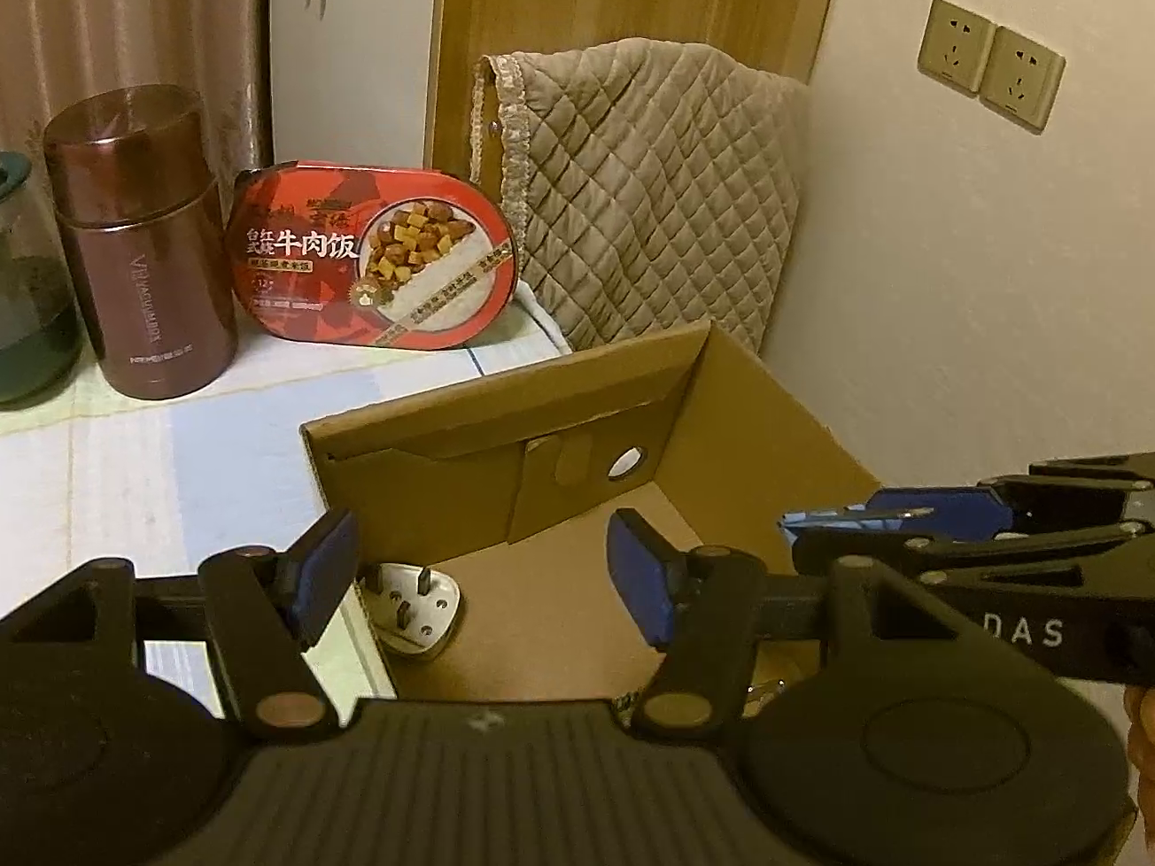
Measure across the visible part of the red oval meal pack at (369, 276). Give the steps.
True size ~ 12.9 cm
Opposite edges: (365, 344), (378, 168)
Size in pixels = sqrt((378 - 365)**2 + (344 - 168)**2) = 176 px
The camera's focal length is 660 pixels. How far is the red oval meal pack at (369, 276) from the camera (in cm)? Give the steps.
Depth = focal length * true size / size in pixels = 660 * 12.9 / 176 = 48.4 cm
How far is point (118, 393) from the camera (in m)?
0.424
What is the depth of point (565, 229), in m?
0.585
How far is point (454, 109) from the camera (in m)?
0.535
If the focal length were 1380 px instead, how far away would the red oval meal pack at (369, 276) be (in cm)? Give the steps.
Depth = focal length * true size / size in pixels = 1380 * 12.9 / 176 = 101.1 cm
